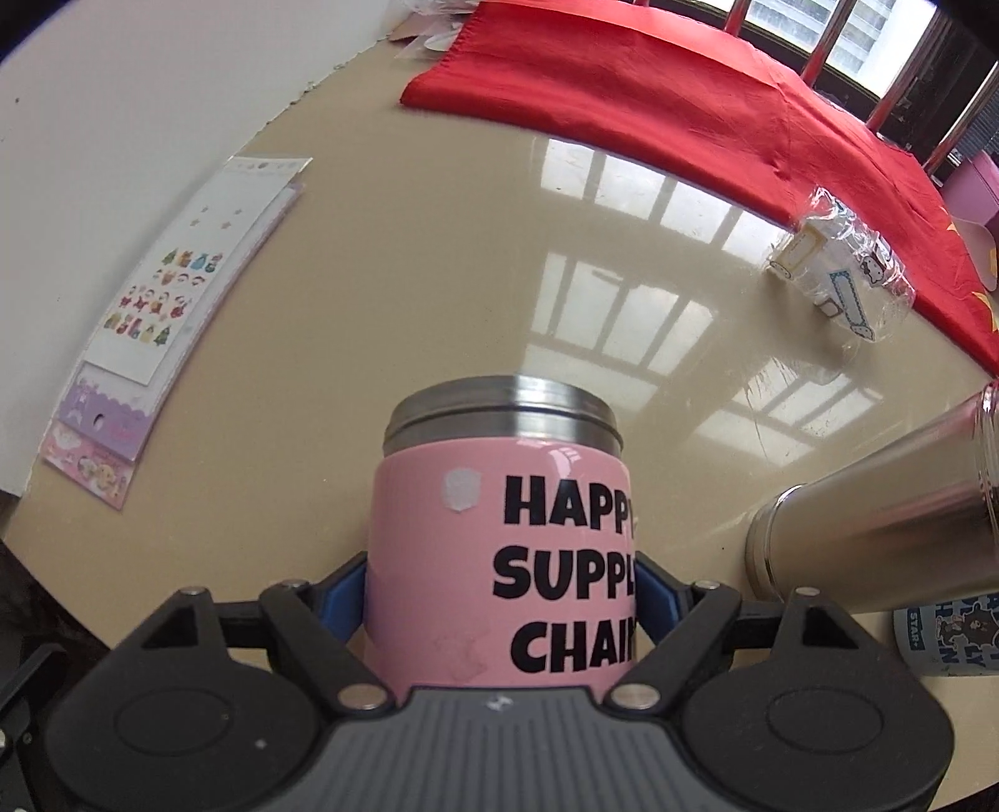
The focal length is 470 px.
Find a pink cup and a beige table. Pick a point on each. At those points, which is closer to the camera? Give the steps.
Pink cup: at (500, 538), depth ≈ 9.7 cm
Beige table: at (437, 263), depth ≈ 23.4 cm
Compare the depths: 9.7 < 23.4
Closer: pink cup
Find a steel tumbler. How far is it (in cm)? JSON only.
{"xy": [887, 538], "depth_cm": 10.8}
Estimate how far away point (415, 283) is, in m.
0.23
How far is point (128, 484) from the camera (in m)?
0.18
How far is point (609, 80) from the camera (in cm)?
30.1
